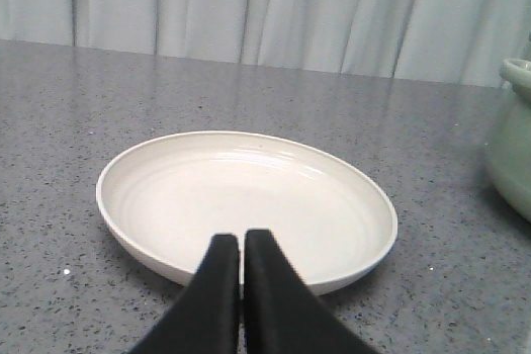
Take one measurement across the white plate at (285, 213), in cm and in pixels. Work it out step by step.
True size ≈ 18.8 cm
Endpoints: (96, 199), (396, 222)
Size in the image = √((396 - 96)² + (222 - 199)²) = 301 px
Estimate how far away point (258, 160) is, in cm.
41.3
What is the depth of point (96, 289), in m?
0.28
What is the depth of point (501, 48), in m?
0.79
